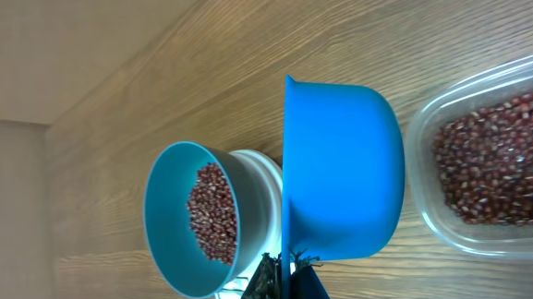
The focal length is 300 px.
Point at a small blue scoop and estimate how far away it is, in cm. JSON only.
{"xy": [344, 155], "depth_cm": 9.8}
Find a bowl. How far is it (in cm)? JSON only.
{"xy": [198, 276], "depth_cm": 35.4}
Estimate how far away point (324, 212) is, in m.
0.097
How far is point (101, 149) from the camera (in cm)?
67.5
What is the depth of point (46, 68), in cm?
59.6
